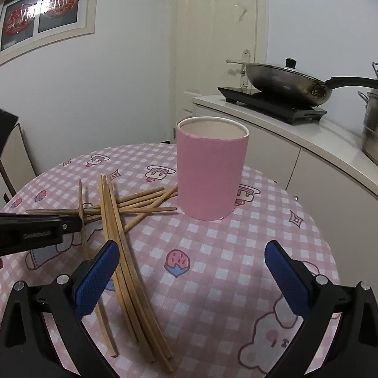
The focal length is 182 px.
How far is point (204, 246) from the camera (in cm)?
19.4
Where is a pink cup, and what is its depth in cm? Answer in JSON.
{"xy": [211, 173], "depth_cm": 18.1}
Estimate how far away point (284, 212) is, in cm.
23.6
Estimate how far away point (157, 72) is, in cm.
133.6
